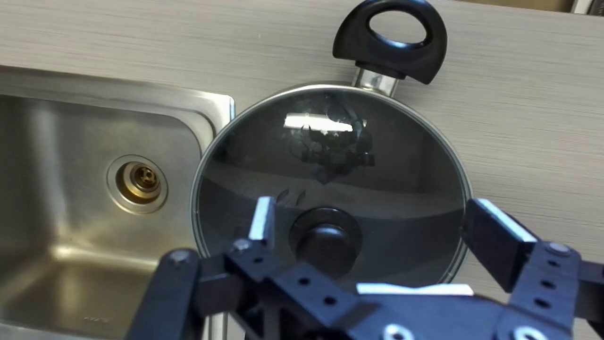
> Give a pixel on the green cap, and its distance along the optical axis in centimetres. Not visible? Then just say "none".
none
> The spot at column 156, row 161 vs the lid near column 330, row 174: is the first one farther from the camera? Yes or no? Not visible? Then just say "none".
yes
